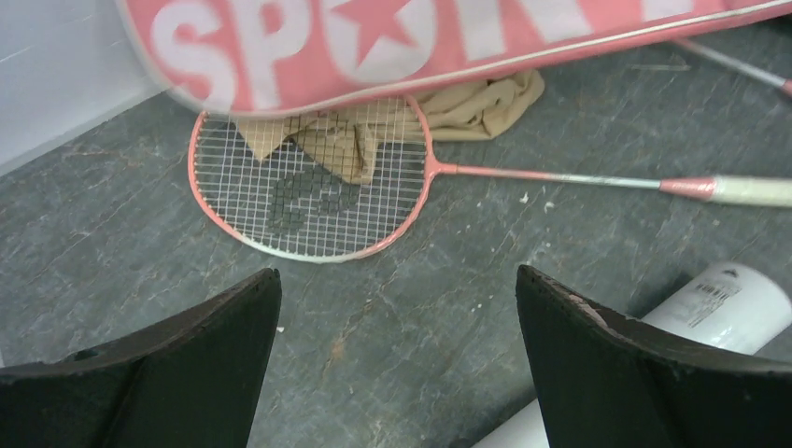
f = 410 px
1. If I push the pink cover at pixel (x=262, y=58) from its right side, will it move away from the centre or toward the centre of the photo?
away from the centre
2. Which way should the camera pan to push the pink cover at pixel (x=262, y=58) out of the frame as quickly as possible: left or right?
right
